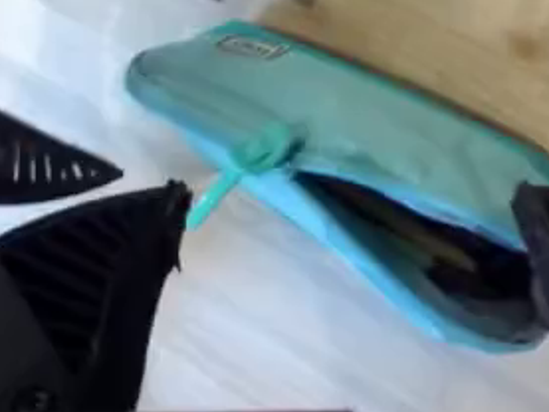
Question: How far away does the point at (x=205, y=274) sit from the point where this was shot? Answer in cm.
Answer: About 46.4 centimeters

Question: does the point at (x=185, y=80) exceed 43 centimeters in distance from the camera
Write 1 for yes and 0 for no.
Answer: 0

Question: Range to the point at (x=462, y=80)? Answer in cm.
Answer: About 35.7 centimeters

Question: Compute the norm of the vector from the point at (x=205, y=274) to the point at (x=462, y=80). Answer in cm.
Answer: About 20.4 centimeters

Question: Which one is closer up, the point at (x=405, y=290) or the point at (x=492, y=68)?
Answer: The point at (x=405, y=290)

